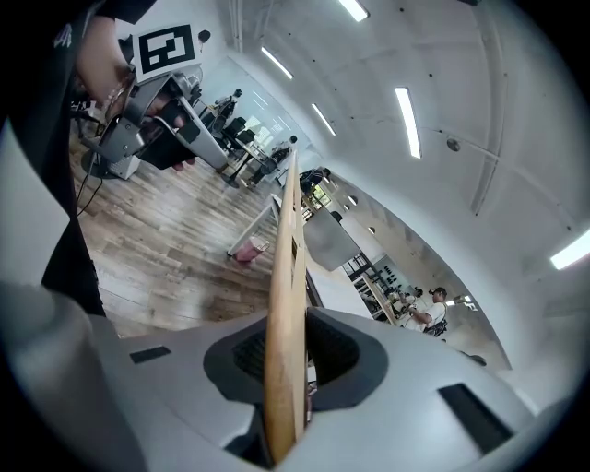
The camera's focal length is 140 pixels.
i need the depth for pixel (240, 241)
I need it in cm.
145.6 cm.
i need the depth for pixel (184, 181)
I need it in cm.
167.5 cm.
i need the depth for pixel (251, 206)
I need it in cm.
299.4 cm.
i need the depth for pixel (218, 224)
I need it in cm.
176.7 cm.
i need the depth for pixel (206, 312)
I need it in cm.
91.1 cm.
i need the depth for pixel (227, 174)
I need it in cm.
310.1 cm.
